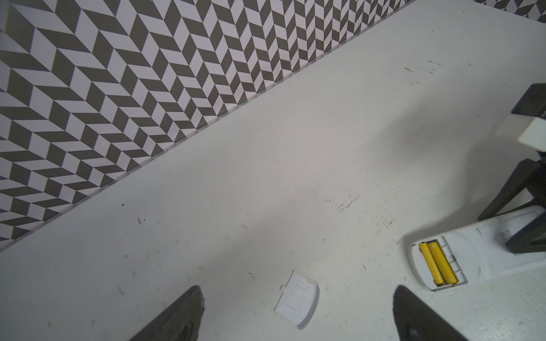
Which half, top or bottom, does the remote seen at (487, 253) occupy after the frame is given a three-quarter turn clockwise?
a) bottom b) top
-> b
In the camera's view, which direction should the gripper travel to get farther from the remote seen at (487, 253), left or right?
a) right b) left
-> b
